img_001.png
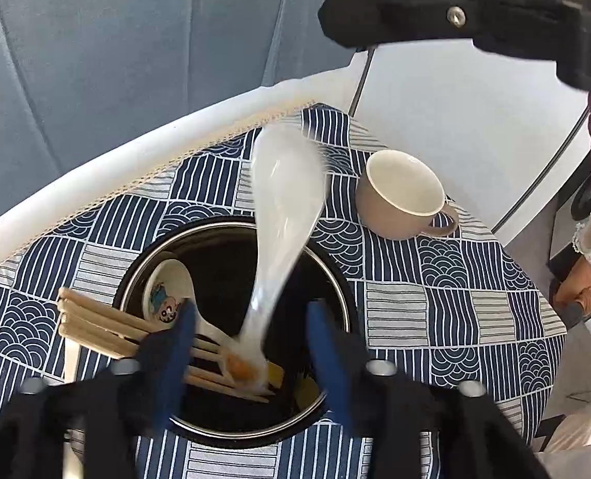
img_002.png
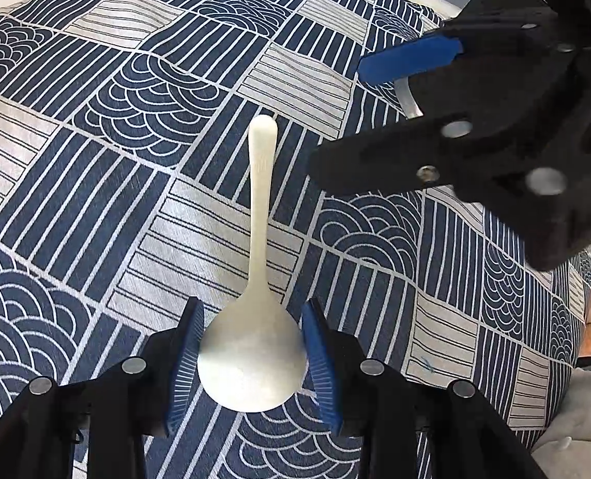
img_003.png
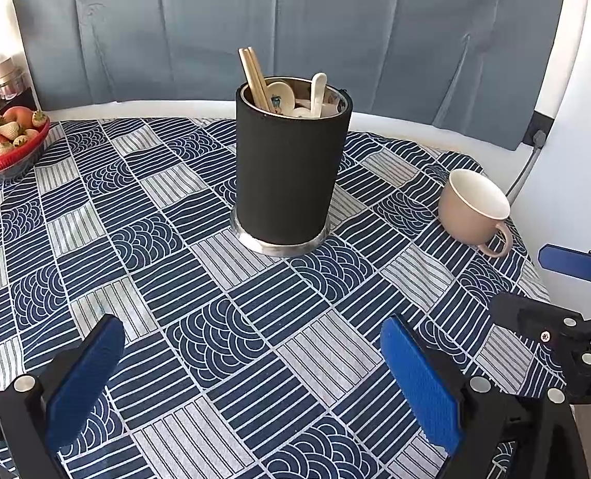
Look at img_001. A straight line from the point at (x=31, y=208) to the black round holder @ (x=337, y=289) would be 380 mm long.
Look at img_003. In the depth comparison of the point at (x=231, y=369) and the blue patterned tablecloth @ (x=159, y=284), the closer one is the point at (x=231, y=369).
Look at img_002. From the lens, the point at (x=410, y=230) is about 199 mm away.
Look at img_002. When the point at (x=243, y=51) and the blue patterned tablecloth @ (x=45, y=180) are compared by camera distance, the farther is the point at (x=243, y=51).
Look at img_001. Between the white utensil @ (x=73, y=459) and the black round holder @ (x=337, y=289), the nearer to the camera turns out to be the black round holder.
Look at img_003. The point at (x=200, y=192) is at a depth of 403 mm.
